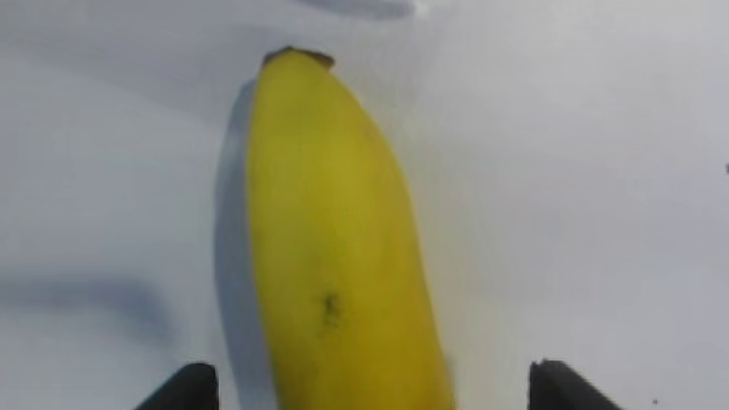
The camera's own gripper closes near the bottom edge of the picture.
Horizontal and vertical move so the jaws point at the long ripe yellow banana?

Left by 0.5 cm / up by 1.6 cm.

